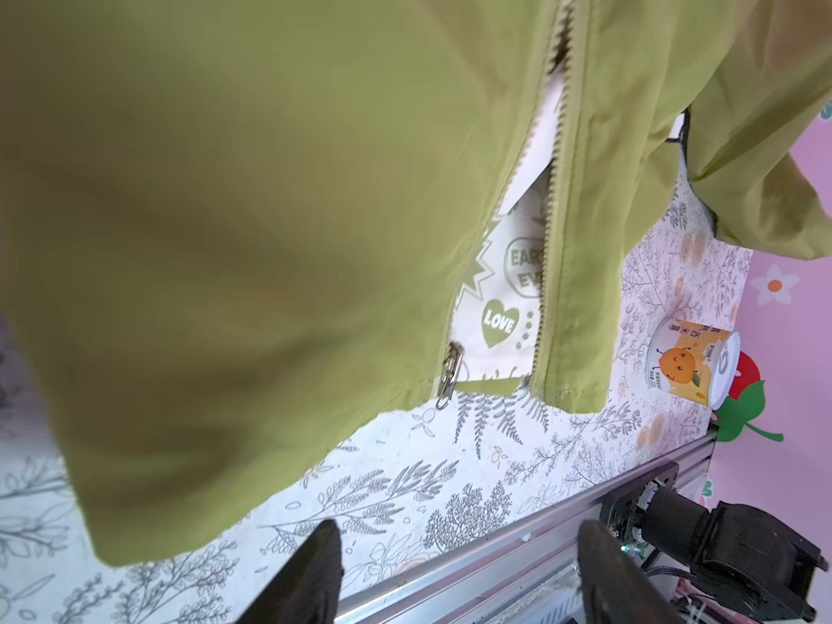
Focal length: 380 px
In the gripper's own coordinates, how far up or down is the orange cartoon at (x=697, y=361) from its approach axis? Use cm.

10.4 cm down.

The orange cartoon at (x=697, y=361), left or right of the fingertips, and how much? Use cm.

22.2 cm right.

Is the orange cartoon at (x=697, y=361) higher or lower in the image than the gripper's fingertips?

Higher.

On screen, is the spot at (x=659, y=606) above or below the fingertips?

Below.

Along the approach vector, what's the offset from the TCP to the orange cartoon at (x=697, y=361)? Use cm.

23.8 cm.

